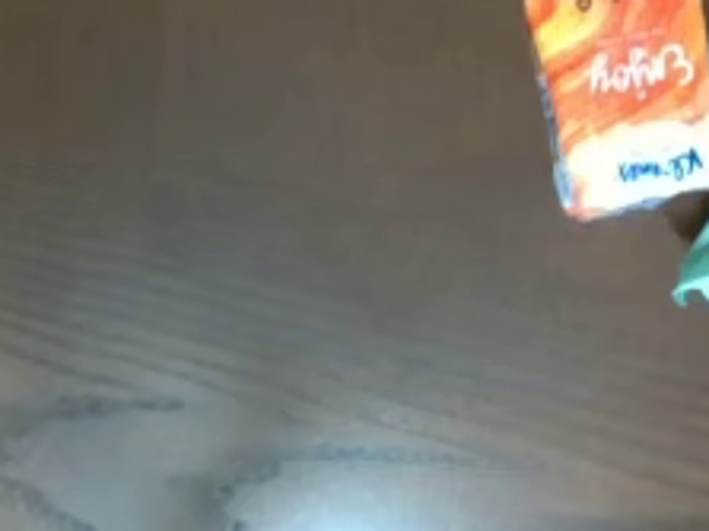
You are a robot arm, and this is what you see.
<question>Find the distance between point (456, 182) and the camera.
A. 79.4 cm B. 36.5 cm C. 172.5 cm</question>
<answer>B</answer>
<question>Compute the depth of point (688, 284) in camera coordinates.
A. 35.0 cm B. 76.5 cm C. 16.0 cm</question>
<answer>A</answer>
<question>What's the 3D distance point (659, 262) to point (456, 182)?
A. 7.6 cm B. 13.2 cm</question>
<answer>A</answer>
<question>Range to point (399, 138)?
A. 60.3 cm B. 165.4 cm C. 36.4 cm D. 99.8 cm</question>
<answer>C</answer>
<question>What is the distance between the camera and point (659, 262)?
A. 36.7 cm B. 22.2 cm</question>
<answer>A</answer>
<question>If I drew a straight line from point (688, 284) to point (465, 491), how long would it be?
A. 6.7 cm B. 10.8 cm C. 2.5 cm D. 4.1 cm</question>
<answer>B</answer>
